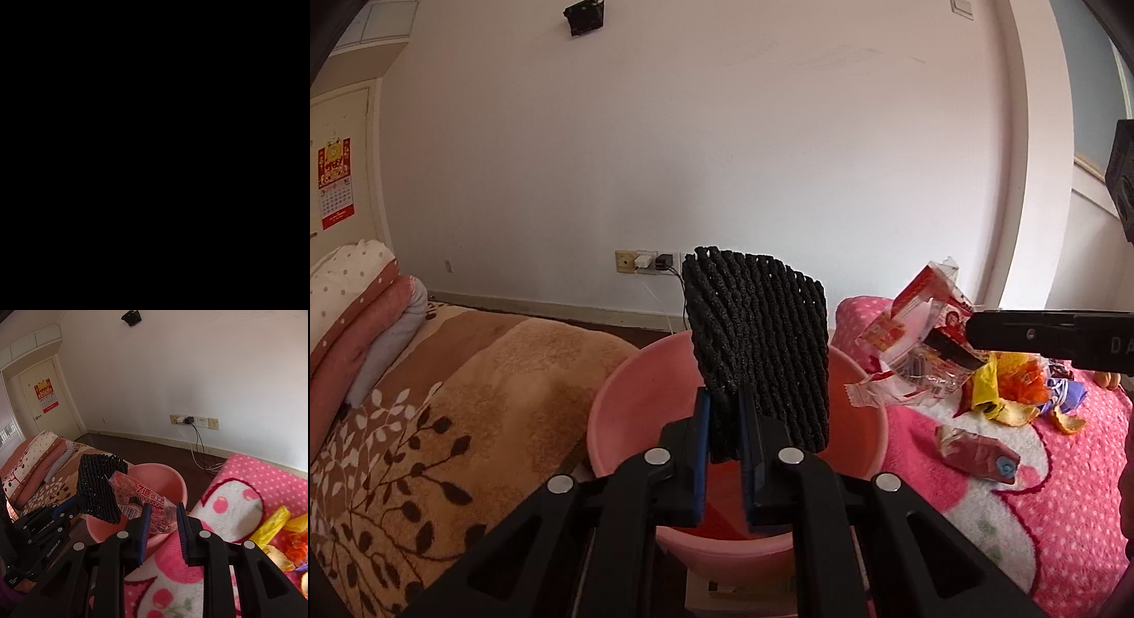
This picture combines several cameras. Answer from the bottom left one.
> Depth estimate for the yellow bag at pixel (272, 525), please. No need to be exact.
I'd estimate 14 cm.
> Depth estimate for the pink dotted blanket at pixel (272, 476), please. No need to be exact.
I'd estimate 23 cm.
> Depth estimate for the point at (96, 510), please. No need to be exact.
I'd estimate 19 cm.
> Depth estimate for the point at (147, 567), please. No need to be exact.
I'd estimate 18 cm.
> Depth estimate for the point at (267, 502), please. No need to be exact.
I'd estimate 20 cm.
